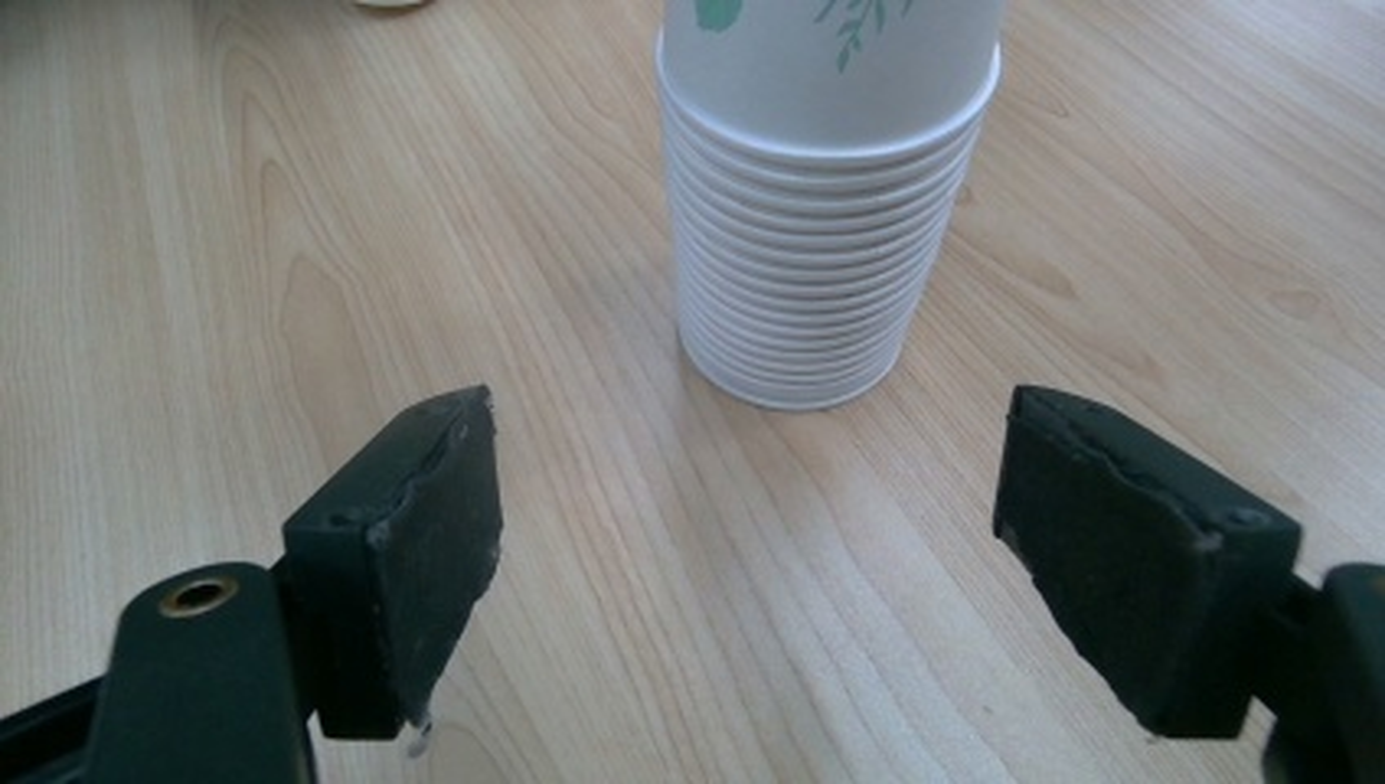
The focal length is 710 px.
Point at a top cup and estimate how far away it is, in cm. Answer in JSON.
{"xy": [834, 76], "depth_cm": 12.2}
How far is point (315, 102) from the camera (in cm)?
30.1
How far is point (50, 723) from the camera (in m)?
0.058
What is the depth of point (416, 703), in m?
0.072
